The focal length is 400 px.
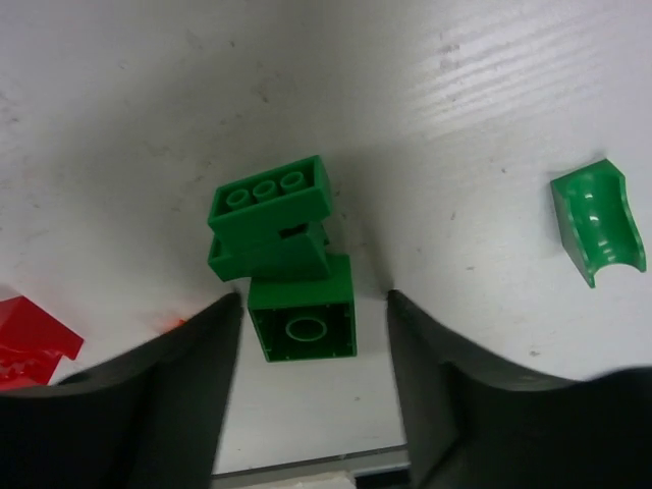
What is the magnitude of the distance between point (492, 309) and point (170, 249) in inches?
4.87

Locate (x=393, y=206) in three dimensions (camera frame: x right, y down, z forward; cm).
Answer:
(2.0, -1.3, 12.3)

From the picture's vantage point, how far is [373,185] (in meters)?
0.117

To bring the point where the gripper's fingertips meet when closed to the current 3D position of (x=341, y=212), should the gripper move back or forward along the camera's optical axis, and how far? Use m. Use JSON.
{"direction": "back", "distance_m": 0.025}

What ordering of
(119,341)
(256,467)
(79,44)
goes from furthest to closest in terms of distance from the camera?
(256,467) → (119,341) → (79,44)

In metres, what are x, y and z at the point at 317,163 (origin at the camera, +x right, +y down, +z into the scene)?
(-0.003, -0.022, 0.107)

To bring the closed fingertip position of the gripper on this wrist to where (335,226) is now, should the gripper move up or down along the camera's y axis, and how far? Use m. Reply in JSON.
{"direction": "up", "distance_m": 0.026}

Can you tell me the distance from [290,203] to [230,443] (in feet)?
0.670

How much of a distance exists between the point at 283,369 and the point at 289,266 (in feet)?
0.289

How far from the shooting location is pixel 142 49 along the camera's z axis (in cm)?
8.9

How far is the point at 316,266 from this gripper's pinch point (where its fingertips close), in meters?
0.034

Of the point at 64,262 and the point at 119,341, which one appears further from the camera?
the point at 119,341

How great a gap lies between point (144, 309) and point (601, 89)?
162 millimetres

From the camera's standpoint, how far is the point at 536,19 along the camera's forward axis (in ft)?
0.288

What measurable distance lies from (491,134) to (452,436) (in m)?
0.077

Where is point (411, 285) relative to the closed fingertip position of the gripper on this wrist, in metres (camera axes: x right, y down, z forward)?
(0.036, -0.005, 0.000)

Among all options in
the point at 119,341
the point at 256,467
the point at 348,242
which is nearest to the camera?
the point at 348,242

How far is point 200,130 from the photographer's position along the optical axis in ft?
0.339

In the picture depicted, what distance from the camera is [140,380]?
0.071 m

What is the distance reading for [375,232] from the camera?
0.427 ft

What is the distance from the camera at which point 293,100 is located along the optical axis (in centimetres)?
9.9

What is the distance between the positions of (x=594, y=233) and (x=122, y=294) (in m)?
0.159

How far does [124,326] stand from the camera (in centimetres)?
16.1

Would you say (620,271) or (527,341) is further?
(527,341)

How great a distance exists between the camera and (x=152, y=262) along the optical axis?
0.136m

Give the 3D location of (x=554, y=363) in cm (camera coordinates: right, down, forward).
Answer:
(11.0, 5.6, 19.3)

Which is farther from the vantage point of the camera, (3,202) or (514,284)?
(514,284)
